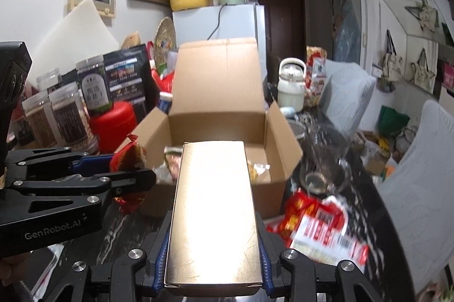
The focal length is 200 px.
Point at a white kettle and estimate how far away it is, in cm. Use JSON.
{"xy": [290, 86], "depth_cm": 58.1}
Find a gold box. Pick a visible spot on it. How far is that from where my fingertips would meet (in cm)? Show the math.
Where the fingertips would meet: pixel (215, 218), depth ≈ 12.9 cm
Gold box: pixel (212, 250), depth ≈ 8.8 cm
Forward = object depth - fingertip depth = 8.8 - 12.9 = -4.1 cm
Right of the fingertips ≈ -0.1 cm
Down from the fingertips ≈ 0.5 cm
Total distance = sqrt(forward^2 + right^2 + down^2) = sqrt((-4.1)^2 + (-0.1)^2 + 0.5^2) = 4.1 cm
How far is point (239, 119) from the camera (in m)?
0.449
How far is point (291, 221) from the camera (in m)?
0.253
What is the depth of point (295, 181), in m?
0.367
